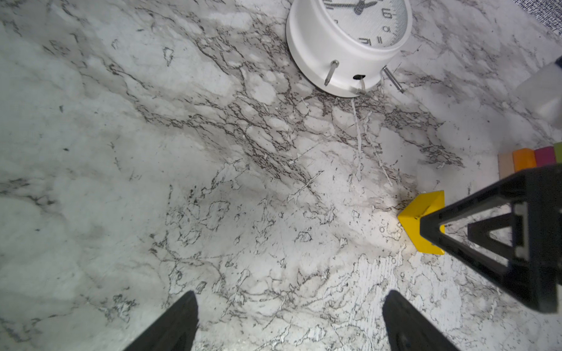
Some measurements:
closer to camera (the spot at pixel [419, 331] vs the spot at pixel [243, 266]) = spot at pixel [419, 331]
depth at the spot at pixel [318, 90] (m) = 0.22
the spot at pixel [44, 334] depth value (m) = 0.13
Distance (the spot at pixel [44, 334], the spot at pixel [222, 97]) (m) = 0.19
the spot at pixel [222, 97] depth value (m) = 0.19
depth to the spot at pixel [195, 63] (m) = 0.19
